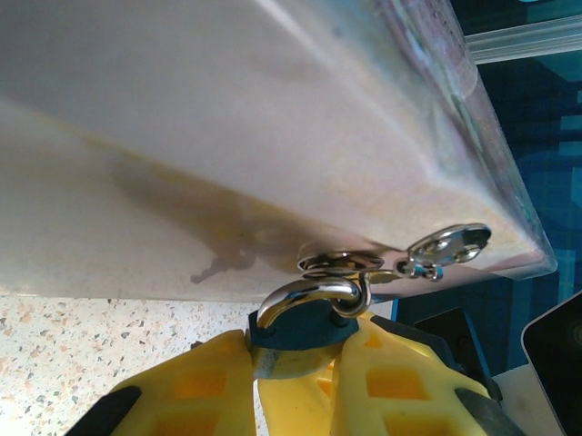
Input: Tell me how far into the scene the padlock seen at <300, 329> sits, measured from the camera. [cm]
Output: About 8.0 centimetres.
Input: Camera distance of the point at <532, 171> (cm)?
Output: About 57.0 centimetres.
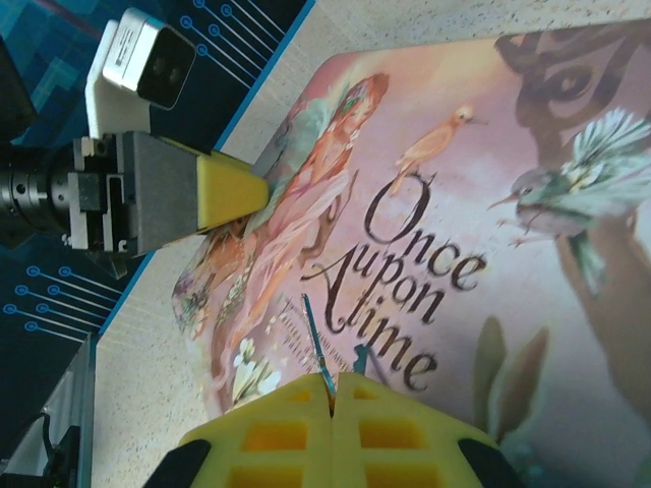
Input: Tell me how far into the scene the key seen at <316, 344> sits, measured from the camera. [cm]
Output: About 13.1 centimetres.
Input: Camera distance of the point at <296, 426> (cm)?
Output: About 7.1 centimetres.
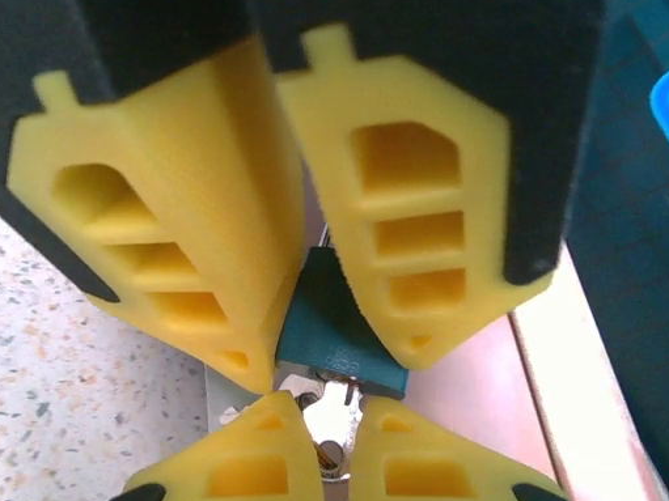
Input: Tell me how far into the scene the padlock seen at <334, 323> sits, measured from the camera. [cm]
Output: About 9.0 centimetres.
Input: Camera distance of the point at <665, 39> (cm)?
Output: About 42.6 centimetres.
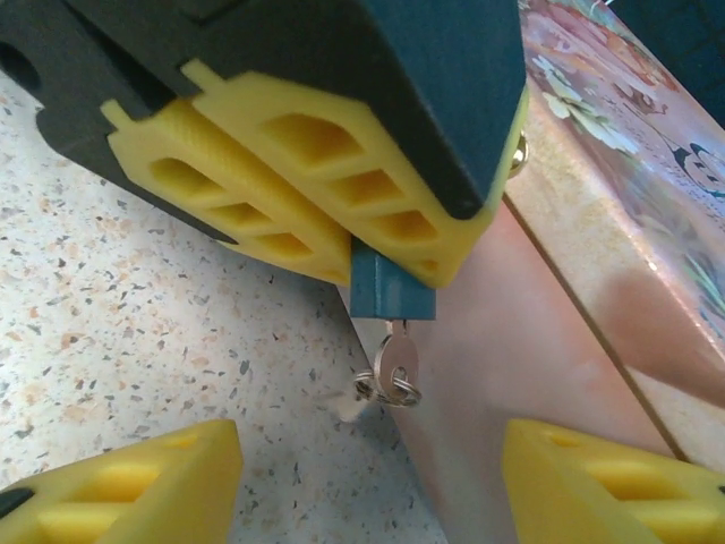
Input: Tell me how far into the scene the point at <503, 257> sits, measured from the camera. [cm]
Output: About 9.3 centimetres.
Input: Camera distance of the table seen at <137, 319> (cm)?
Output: About 13.7 centimetres.
